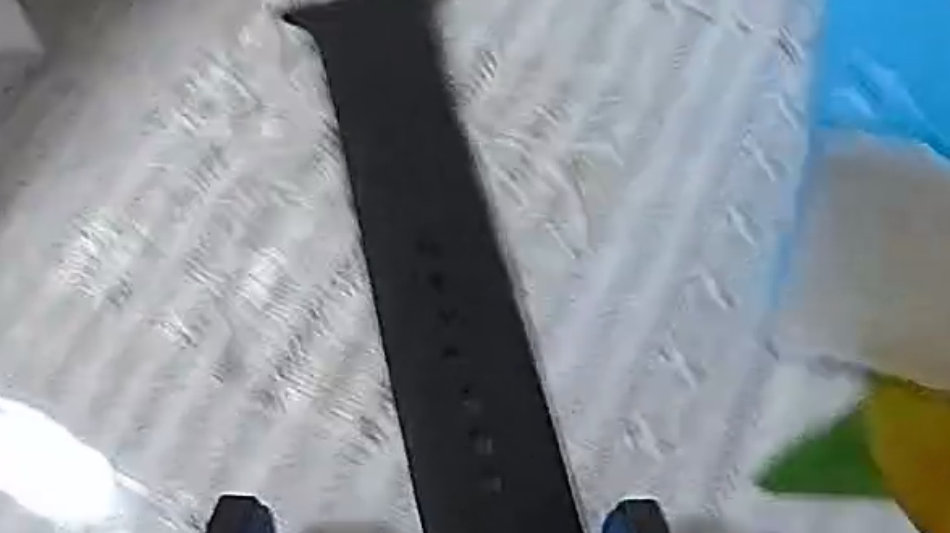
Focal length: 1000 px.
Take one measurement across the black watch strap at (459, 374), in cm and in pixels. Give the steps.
Real size ≈ 2.1 cm
Endpoints: (393, 391), (534, 356)
Apparent size = sqrt((534 - 393)^2 + (391 - 356)^2) = 145 px
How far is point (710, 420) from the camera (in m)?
0.136
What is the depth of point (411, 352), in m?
0.142
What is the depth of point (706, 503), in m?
0.130
